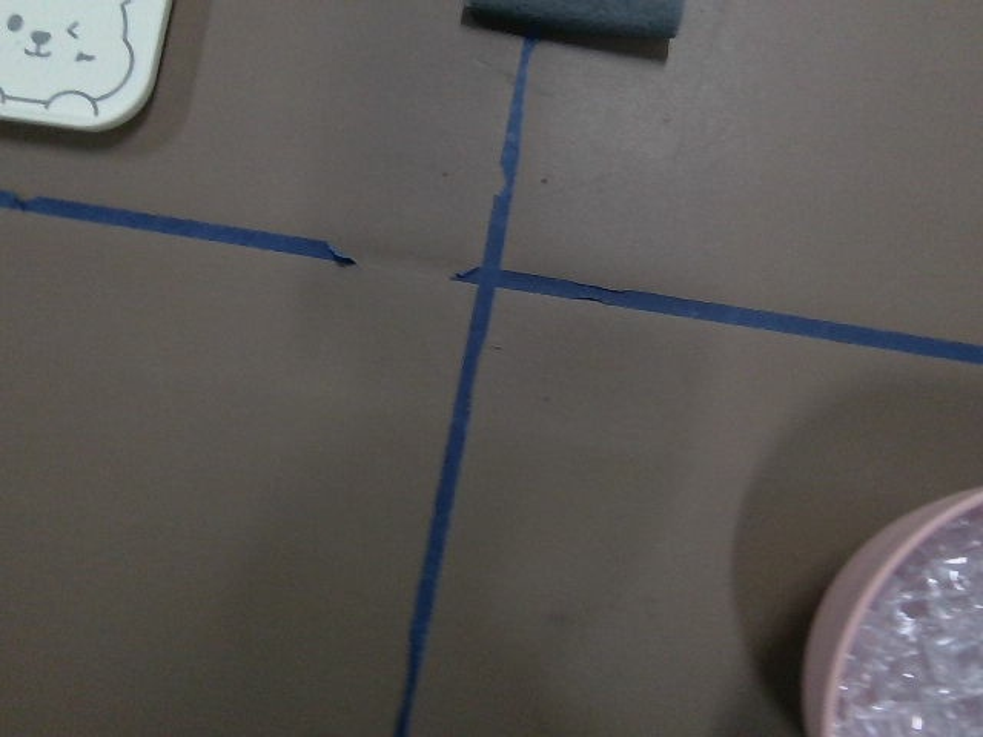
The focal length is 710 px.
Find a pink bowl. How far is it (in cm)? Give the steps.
Pixel: (862, 579)
Opposite edges: (803, 704), (933, 503)
Size in pixels = sqrt((933 - 803)^2 + (704 - 503)^2) = 239 px
Actual size: about 10.1 cm
Distance = focal length * actual size / size in pixels = 710 * 10.1 / 239 = 30.0 cm
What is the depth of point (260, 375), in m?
0.382
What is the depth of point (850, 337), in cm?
37.7
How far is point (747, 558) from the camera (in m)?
0.368
